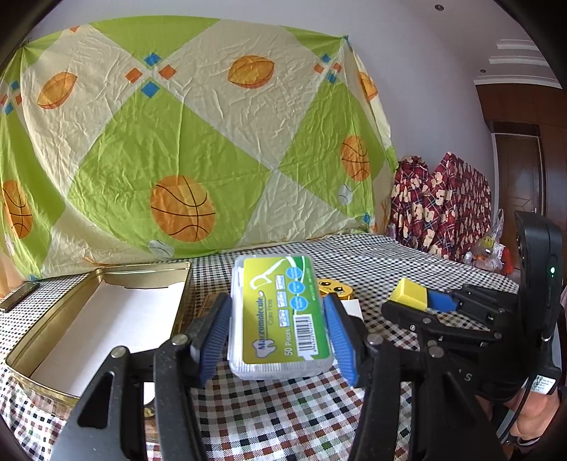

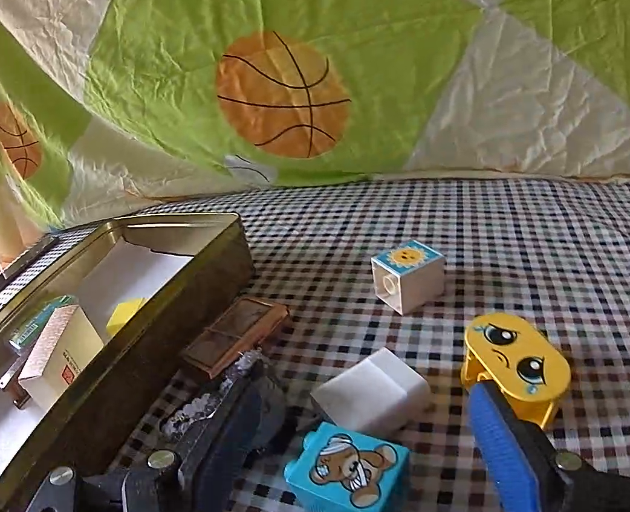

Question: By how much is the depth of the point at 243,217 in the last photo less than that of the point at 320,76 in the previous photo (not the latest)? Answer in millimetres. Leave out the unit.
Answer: 114

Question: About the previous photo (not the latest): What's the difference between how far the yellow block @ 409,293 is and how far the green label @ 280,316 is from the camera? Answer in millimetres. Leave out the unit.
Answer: 48

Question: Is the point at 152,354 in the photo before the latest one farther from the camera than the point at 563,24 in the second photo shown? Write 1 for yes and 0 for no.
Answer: 0

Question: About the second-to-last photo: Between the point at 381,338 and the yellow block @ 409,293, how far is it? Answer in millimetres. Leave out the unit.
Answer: 108

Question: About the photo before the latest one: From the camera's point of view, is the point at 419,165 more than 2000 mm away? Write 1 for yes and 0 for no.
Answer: 0

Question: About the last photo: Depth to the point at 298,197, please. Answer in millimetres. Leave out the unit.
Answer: 459

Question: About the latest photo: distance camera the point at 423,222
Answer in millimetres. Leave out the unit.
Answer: 345

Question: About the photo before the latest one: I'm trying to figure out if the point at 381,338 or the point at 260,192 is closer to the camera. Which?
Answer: point at 381,338

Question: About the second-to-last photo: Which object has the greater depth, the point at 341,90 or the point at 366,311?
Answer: point at 341,90

